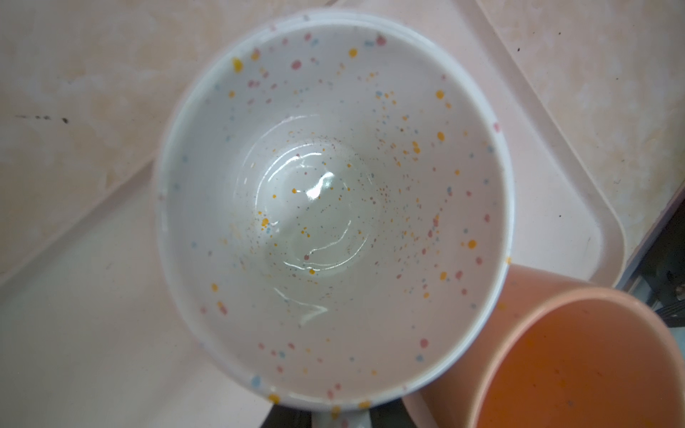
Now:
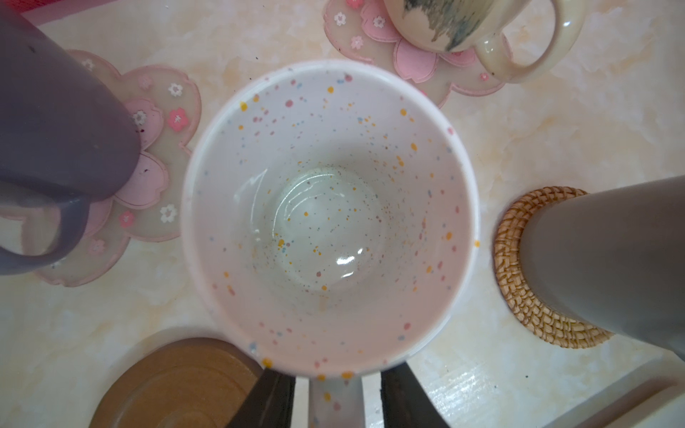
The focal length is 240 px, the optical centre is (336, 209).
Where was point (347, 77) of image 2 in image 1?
moved
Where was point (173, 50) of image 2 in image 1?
out of view
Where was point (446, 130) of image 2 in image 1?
moved
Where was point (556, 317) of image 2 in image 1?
out of view
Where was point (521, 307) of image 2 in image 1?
out of view
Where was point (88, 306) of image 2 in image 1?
out of view
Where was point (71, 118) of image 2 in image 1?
out of view
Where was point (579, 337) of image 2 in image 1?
out of view
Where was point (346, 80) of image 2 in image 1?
moved
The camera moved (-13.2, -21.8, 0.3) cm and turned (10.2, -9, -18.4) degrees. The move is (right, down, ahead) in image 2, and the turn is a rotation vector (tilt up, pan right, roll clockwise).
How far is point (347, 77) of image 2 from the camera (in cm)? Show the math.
Match in image 1: it moved, so can't triangulate
Depth by eye ≈ 7.2 cm
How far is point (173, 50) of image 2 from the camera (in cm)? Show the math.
Match in image 1: out of view, so can't triangulate
Depth by eye ≈ 18.2 cm
